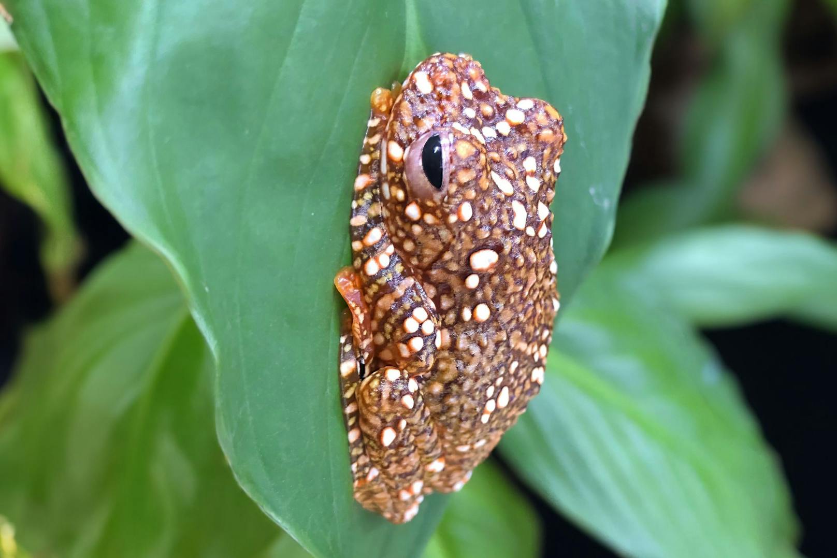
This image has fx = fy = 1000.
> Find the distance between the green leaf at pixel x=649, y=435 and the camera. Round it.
Around 0.11 metres.
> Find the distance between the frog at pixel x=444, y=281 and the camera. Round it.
Looks like 0.06 metres.
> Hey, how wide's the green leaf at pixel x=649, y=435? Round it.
It measures about 0.03 metres.
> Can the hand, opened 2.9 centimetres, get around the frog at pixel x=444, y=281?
yes
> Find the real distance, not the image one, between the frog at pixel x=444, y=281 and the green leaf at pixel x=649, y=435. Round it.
They're about 0.05 metres apart.
